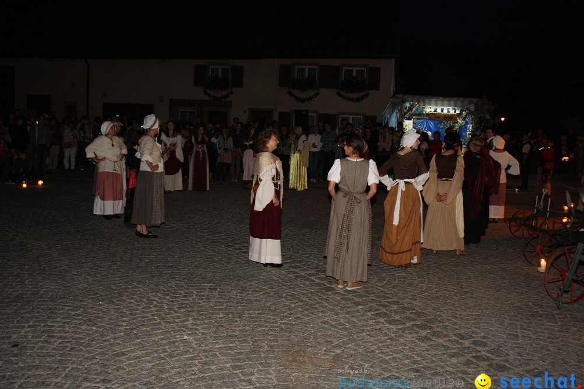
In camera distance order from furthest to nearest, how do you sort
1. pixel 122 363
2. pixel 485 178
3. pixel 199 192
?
1. pixel 199 192
2. pixel 485 178
3. pixel 122 363

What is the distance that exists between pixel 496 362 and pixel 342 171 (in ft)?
9.63

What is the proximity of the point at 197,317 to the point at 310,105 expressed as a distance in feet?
89.0

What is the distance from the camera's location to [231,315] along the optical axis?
5.92m

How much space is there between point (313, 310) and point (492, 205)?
795cm

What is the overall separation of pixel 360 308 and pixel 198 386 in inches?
98.4

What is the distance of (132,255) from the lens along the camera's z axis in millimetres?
8354

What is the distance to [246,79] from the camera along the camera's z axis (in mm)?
33238

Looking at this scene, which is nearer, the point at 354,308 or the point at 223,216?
the point at 354,308

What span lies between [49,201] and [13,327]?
27.9ft

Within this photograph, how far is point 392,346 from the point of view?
208 inches

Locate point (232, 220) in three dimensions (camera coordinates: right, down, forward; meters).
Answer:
(-1.21, 0.52, 11.64)

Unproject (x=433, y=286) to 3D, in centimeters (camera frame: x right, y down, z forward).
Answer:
(183, 118, 739)

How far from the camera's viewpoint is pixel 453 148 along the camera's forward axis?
8.93m

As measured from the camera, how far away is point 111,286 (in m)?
6.78

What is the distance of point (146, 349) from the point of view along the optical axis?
4972 mm

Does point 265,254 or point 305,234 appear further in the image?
point 305,234

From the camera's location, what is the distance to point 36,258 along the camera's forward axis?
7.94m

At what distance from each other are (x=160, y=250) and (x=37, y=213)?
4.24 meters

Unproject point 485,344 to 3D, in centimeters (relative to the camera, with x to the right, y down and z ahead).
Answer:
(184, 142, 543)

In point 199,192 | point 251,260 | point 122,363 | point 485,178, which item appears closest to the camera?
point 122,363

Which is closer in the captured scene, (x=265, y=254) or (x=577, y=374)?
(x=577, y=374)

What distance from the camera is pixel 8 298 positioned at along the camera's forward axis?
6181 millimetres
